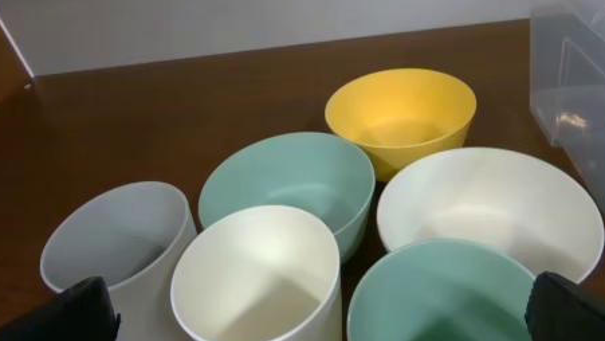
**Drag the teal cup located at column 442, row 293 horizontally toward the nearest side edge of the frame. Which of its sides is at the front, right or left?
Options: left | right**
right

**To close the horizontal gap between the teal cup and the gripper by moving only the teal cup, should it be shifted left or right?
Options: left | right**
left

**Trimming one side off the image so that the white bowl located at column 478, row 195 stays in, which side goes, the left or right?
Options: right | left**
left

